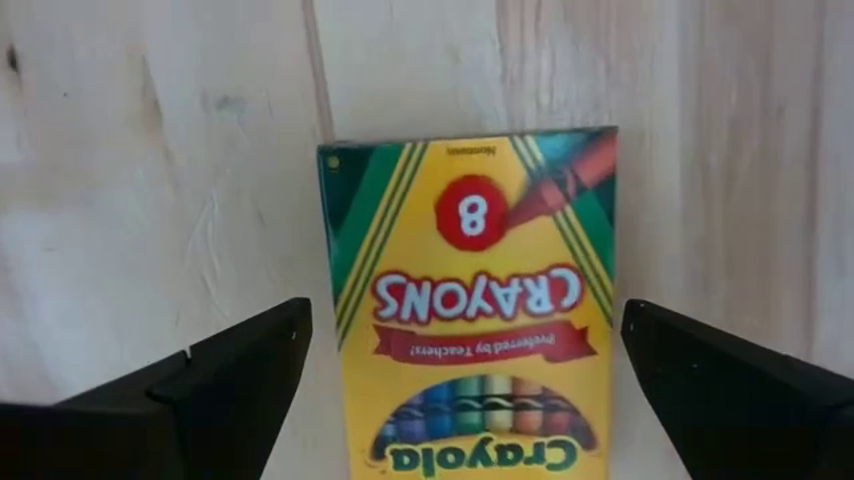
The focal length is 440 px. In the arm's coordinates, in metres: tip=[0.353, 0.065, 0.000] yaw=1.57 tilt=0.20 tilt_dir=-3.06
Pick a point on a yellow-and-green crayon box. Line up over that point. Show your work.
Yellow-and-green crayon box: at (466, 279)
Going straight down, the gripper lands at: (470, 315)
Gap right in the image ≈ -0.002 m
Gap up in the image ≈ 0.011 m
Image right, in the arm's axes = (cos(yaw), sin(yaw)) = (cos(1.57), sin(1.57)) = (0.001, 1.000)
Image up, in the arm's axes = (-sin(yaw), cos(yaw)) = (-1.000, 0.001)
Move = gap right × image right + gap up × image up = -0.002 × (0.001, 1.000) + 0.011 × (-1.000, 0.001) = (-0.011, -0.002) m
Goal = tip + move = (0.353, 0.065) + (-0.011, -0.002) = (0.342, 0.063) m
Distance to move = √((-0.011)² + (-0.002)²) = 0.011 m
Lined up already (within 0.02 m)? 0.011 < 0.02, so yes
